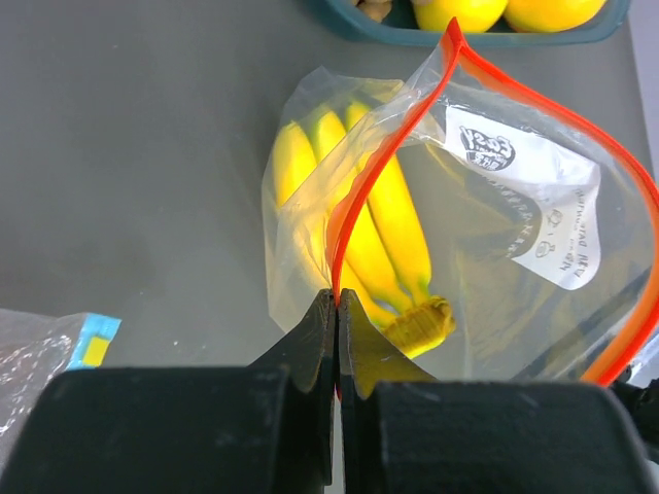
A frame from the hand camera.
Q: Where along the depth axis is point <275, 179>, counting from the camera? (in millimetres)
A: Maybe 315mm.
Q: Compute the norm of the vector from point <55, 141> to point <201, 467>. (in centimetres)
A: Close to 30.2cm.
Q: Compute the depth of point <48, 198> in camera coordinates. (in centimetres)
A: Looks like 26.2cm.
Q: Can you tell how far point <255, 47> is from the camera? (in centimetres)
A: Roughly 31.4cm from the viewpoint.
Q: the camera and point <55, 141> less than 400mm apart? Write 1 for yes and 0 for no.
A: 1
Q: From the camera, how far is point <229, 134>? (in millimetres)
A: Its depth is about 309mm.
